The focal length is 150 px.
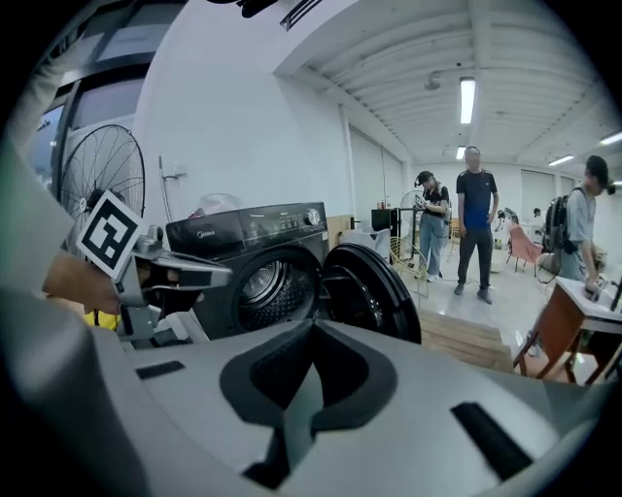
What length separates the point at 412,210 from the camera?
250.0 centimetres

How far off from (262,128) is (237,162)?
1.429ft

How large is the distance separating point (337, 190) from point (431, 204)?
1.310m

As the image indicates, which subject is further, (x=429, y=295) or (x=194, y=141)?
(x=429, y=295)

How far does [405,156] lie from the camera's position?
4071 millimetres

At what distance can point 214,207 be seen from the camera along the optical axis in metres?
0.486

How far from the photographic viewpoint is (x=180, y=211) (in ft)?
2.617

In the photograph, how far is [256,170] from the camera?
1.129 m

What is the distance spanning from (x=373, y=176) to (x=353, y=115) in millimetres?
1330

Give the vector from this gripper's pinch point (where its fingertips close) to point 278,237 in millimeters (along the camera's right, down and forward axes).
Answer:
(-117, -89, 399)

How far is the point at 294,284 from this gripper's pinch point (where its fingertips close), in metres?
0.487

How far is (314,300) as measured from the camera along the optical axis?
651 mm

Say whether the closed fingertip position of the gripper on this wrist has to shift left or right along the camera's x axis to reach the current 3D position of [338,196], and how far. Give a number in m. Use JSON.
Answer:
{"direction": "right", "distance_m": 0.346}

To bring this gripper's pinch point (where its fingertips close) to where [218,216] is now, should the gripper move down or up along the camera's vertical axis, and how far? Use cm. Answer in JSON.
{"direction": "up", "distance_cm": 14.1}

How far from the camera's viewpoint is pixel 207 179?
0.888 m

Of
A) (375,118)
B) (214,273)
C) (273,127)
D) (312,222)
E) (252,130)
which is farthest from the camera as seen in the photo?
(375,118)

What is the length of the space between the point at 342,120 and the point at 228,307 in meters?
2.640

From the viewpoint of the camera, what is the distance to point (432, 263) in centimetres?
188.9

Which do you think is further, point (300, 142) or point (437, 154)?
point (437, 154)

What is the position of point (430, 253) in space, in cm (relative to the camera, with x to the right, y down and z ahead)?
(178.1, 9.4, 190.9)

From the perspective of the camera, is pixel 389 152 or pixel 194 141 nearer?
pixel 194 141

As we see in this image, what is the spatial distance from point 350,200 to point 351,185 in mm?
219

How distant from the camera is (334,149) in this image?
1.764 m

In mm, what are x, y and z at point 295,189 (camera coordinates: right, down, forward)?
(-183, -595, 1442)

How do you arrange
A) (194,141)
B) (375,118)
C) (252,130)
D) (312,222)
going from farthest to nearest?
(375,118), (252,130), (194,141), (312,222)

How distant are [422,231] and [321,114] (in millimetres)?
2171

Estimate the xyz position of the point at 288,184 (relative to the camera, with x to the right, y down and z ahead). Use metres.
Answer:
(-0.252, -0.619, 1.369)
